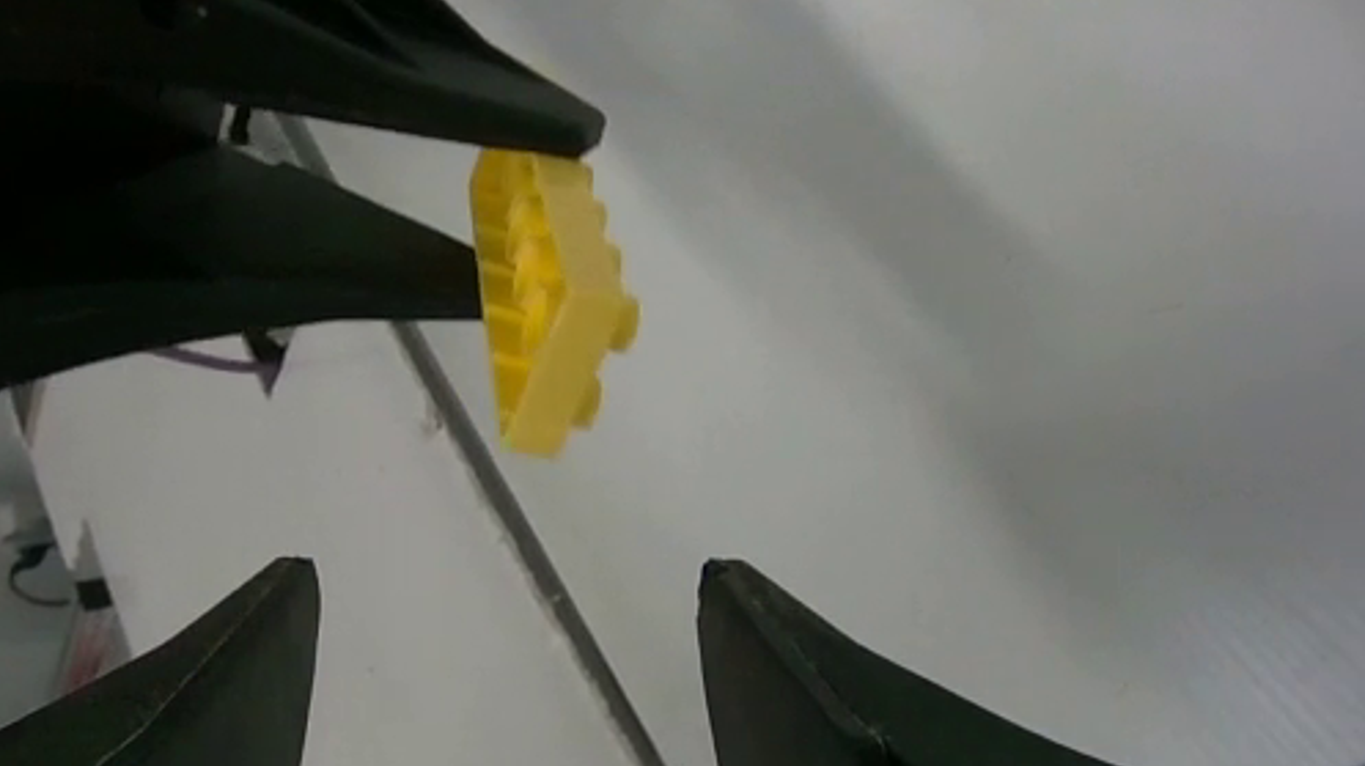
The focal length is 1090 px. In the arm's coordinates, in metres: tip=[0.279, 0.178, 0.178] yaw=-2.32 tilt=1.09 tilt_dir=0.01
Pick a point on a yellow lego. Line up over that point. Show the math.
Yellow lego: at (556, 311)
Spot straight below the gripper: (1131, 440)
Gap right in the image ≈ -0.014 m
Gap up in the image ≈ 0.037 m
Image right, in the arm's axes = (cos(yaw), sin(yaw)) = (cos(-2.32), sin(-2.32)) = (-0.681, -0.732)
Image up, in the arm's axes = (-sin(yaw), cos(yaw)) = (0.732, -0.681)
Move = gap right × image right + gap up × image up = -0.014 × (-0.681, -0.732) + 0.037 × (0.732, -0.681) = (0.037, -0.015) m
New position = tip + move = (0.279, 0.178) + (0.037, -0.015) = (0.316, 0.163) m
Distance to move = √(0.037² + (-0.015)²) = 0.040 m
Already lined up (within 0.02 m)? 0.040 ≥ 0.02, so no
